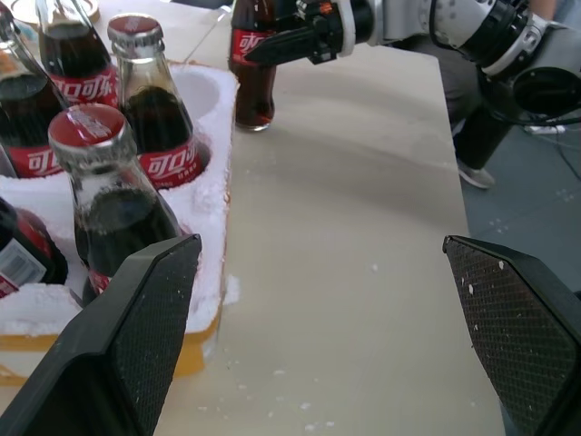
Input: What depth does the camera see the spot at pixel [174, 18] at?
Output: ~61.1 cm.
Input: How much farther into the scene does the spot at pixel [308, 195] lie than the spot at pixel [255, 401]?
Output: ~12.9 cm.
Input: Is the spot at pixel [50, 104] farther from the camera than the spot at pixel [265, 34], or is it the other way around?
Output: The spot at pixel [265, 34].
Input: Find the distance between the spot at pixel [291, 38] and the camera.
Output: ~33.2 cm.
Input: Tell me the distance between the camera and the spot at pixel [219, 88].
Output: ~30.6 cm.
